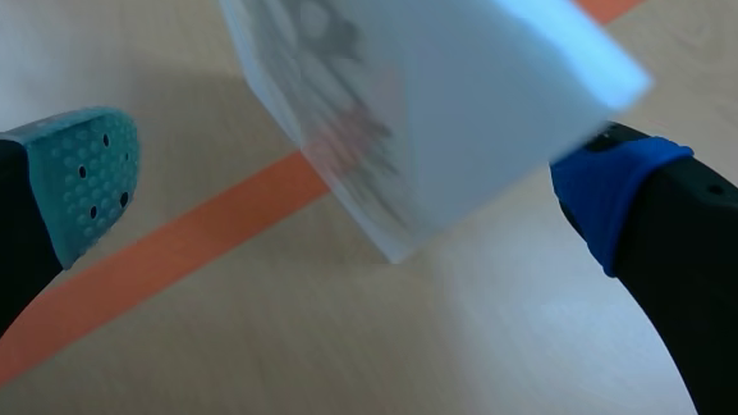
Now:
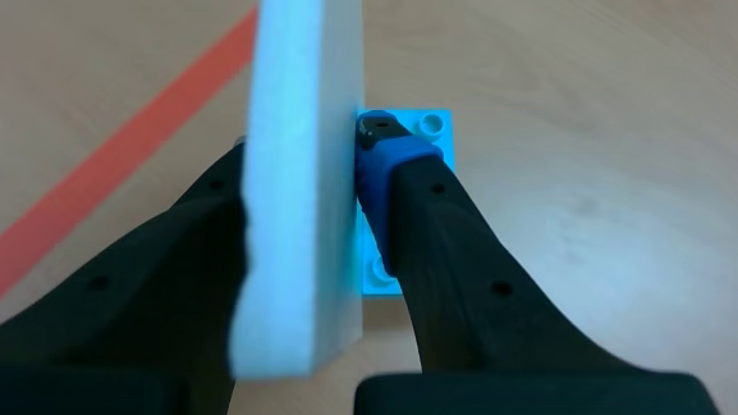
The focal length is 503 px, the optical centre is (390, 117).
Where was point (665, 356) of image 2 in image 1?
out of view
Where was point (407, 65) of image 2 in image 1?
[728, 132]
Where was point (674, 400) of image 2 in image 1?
on the gripper
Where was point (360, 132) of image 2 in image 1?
on the gripper
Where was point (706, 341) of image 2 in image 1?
out of view
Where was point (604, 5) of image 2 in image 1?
out of view
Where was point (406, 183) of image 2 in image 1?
on the gripper
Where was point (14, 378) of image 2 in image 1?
on the gripper
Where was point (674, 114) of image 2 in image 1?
out of view
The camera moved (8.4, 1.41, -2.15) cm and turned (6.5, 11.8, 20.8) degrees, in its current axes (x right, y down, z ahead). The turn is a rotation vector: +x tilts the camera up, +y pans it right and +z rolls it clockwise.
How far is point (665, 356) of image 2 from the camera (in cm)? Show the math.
Match in image 1: out of view, so can't triangulate
Depth by eye: about 19.1 cm
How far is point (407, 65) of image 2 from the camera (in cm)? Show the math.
Match in image 1: (728, 132)
Lens distortion: small
Without the rotation = (728, 132) rotated by (-6.5, -11.8, -20.8) degrees = (591, 93)
Parallax in x = 591 - 407 = 184 px
Pixels from centre = 591 - 390 = 201 px
Depth = (focal length * move right - pixels from centre * move ahead) / parallax = (503 * 8.4 - 201 * (-2.15)) / 184 = (4225.2 - (-432.15)) / 184 = 4657.35 / 184 = 25.3 cm
